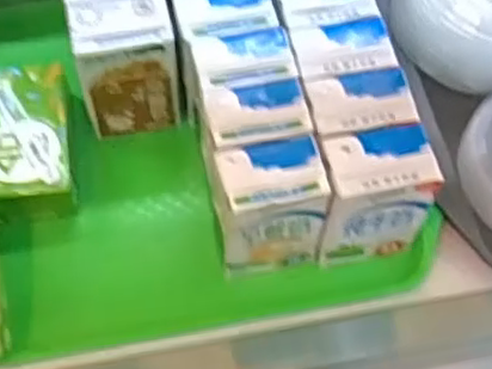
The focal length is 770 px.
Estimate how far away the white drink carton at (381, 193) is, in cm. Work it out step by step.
Endpoints: (380, 127), (380, 254)
Physical size: about 8.2 cm
Size in the image = 254 - 127 = 127 px
Depth = focal length * physical size / size in the image = 770 * 8.2 / 127 = 49.7 cm
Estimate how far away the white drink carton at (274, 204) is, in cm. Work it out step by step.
Endpoints: (264, 142), (264, 270)
Physical size: about 8.2 cm
Size in the image = 270 - 142 = 128 px
Depth = focal length * physical size / size in the image = 770 * 8.2 / 128 = 49.3 cm
